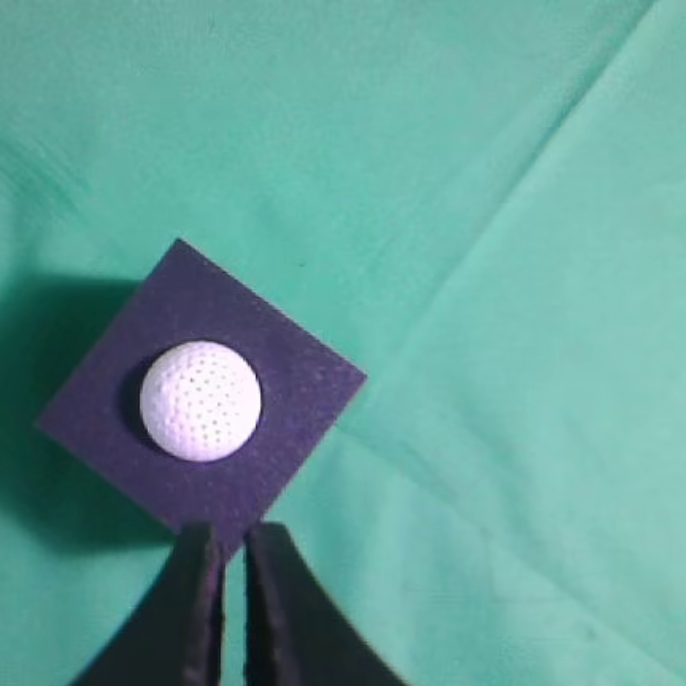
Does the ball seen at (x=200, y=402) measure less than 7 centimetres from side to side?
Yes.
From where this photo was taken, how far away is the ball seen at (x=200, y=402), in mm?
Roughly 246 millimetres from the viewpoint.
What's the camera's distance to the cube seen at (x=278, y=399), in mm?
Roughly 257 millimetres.
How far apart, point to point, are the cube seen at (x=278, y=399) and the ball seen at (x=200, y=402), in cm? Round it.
3 centimetres or so.
